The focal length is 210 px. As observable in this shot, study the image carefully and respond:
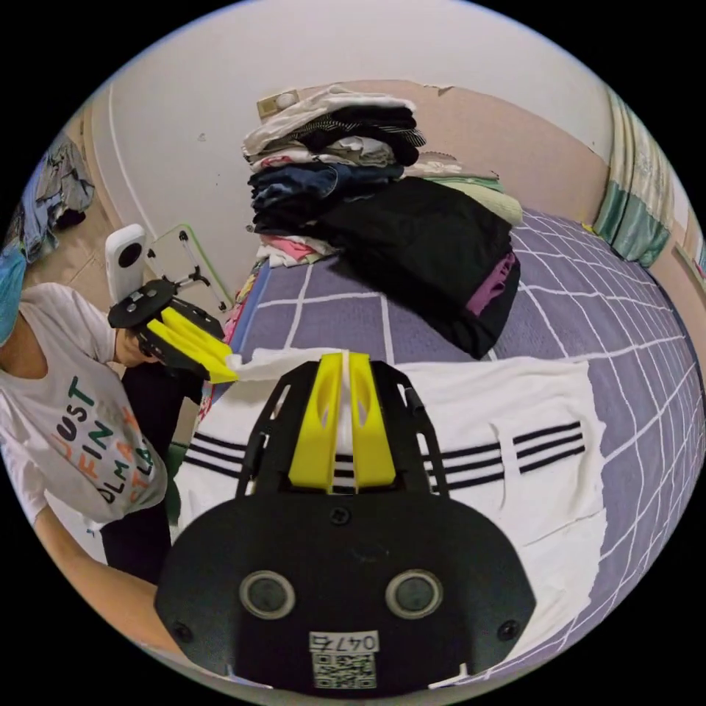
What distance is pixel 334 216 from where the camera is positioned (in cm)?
34.1

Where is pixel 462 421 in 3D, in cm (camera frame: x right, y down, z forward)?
(14.7, 8.6, 24.8)

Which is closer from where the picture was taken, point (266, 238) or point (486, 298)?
point (486, 298)

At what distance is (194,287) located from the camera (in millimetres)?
1195

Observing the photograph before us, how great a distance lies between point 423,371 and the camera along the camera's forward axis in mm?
296

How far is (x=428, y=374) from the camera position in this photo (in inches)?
11.53

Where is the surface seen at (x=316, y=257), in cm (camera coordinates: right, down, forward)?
(-9.7, -26.6, 50.1)

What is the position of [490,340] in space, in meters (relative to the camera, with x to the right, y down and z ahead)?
(0.218, -0.027, 0.283)

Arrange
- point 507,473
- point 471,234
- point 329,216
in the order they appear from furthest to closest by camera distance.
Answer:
point 329,216
point 471,234
point 507,473

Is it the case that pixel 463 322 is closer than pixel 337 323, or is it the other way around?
pixel 463 322

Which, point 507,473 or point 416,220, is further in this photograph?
point 416,220

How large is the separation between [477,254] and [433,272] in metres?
0.09

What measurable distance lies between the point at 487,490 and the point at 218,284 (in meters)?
1.68

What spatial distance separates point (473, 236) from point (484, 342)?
0.18 meters

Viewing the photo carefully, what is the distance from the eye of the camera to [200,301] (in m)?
1.28

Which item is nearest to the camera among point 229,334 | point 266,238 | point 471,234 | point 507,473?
point 507,473

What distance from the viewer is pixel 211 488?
0.749 feet

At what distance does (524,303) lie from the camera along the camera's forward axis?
341mm

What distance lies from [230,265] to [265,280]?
99.3 centimetres

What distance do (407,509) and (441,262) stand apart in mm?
321

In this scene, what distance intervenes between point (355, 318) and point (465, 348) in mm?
198

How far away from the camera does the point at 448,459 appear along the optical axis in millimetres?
226

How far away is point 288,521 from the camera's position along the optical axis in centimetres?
4.2
